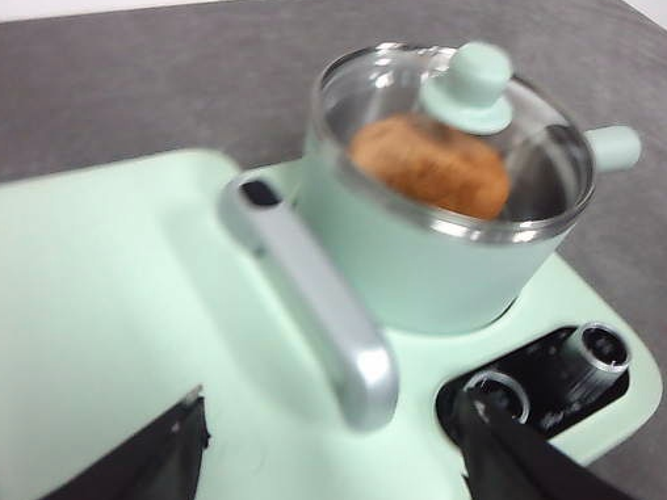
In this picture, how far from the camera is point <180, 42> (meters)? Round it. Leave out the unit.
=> 0.59
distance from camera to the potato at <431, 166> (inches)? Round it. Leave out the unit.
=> 13
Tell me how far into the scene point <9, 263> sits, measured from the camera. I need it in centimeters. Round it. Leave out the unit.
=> 28
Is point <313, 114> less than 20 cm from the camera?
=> No
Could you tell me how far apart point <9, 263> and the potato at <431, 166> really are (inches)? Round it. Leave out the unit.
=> 8
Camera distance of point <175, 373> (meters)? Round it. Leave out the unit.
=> 0.26
